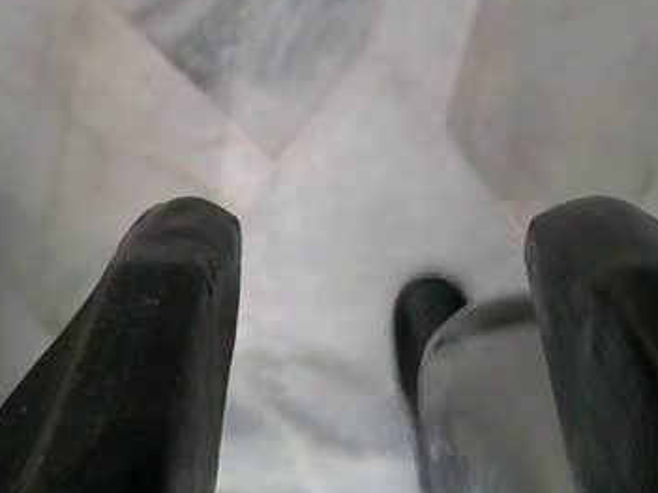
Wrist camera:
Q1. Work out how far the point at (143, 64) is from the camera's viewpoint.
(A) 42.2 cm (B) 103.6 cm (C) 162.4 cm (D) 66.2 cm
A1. D

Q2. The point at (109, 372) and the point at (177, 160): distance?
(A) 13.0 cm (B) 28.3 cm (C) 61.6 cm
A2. C

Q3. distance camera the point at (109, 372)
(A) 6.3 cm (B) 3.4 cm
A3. A

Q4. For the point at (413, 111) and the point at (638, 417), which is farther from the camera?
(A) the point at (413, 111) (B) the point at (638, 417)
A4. A

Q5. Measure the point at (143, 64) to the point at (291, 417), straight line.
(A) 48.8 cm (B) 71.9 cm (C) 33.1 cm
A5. C

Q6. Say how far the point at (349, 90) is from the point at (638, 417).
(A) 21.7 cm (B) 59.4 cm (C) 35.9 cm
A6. B

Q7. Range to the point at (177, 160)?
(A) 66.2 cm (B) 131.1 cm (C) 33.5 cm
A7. A

